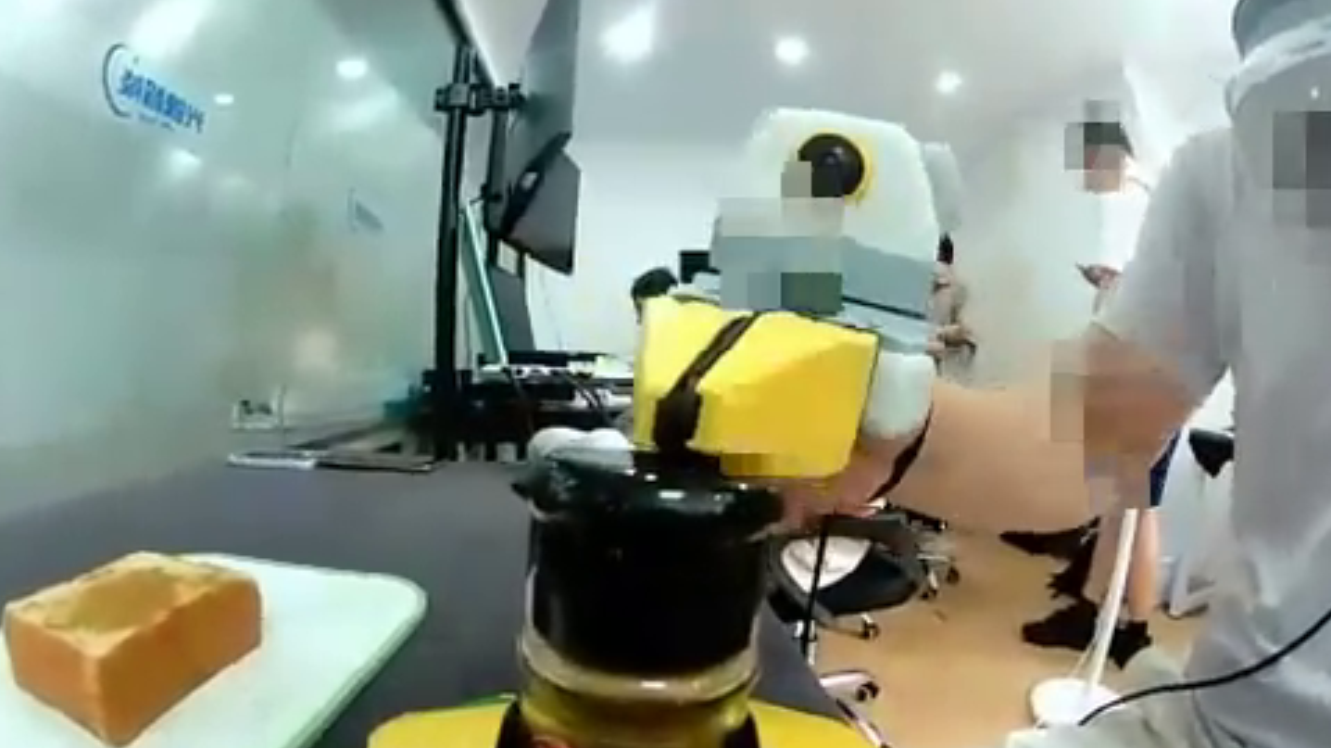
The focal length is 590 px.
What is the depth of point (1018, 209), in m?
2.310
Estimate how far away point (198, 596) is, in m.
0.181
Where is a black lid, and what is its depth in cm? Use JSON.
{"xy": [648, 551], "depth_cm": 7.4}
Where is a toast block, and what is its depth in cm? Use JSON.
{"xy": [118, 643], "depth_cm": 13.4}
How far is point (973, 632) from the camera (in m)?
1.734
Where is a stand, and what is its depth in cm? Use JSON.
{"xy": [1073, 699], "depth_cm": 111.8}
